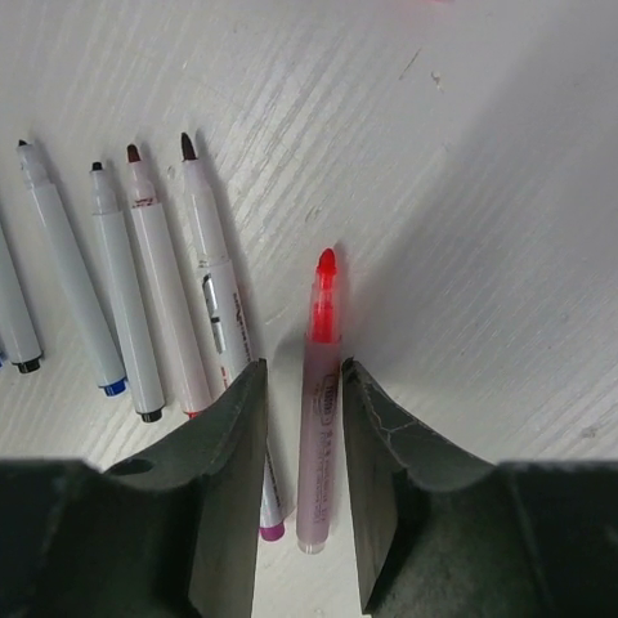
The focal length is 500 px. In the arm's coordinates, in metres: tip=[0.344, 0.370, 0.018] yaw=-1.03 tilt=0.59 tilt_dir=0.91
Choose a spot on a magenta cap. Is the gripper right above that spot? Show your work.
Magenta cap: pixel (273, 533)
Going straight down, the gripper lands at: (305, 367)
Error right in the image ~ -0.011 m
Error up in the image ~ -0.066 m
Image right, in the arm's axes = (cos(yaw), sin(yaw)) = (cos(-1.03), sin(-1.03)) = (0.515, -0.857)
Image up, in the arm's axes = (-sin(yaw), cos(yaw)) = (0.857, 0.515)
Move = error right * image right + error up * image up = -0.011 * (0.515, -0.857) + (-0.066) * (0.857, 0.515) = (-0.062, -0.025) m
Target = tip + move = (0.344, 0.370) + (-0.062, -0.025) = (0.282, 0.345) m
Distance to move = sqrt((-0.062)**2 + (-0.025)**2) = 0.067 m
Lined up (within 0.02 m)? 0.067 >= 0.02, so no
